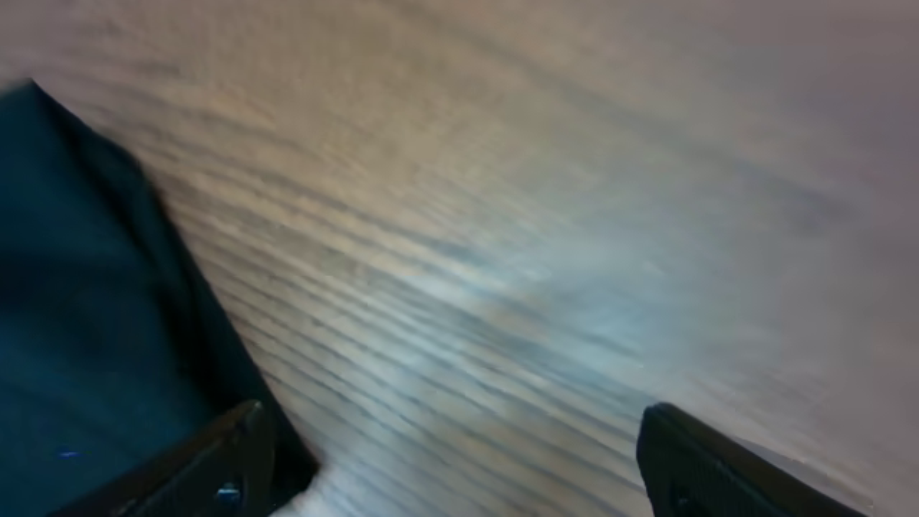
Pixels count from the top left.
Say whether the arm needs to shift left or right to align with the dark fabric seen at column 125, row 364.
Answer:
left
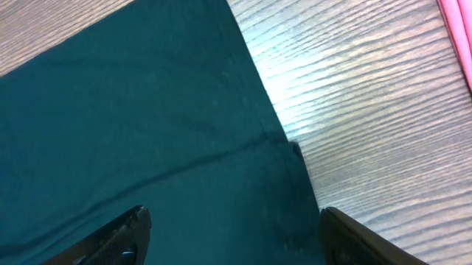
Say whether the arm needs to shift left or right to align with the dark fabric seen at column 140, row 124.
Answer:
left
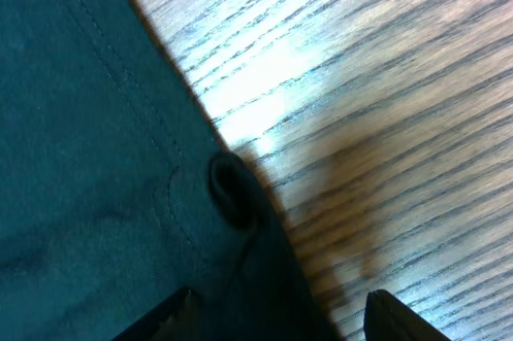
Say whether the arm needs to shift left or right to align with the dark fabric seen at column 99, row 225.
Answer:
left
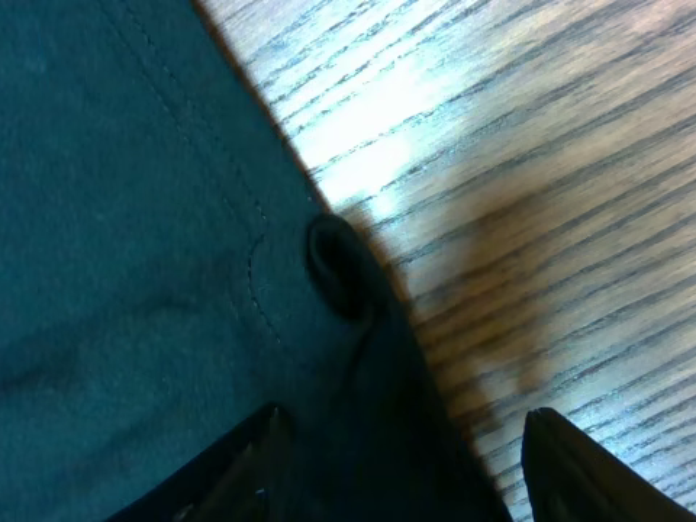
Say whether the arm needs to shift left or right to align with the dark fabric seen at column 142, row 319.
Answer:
left
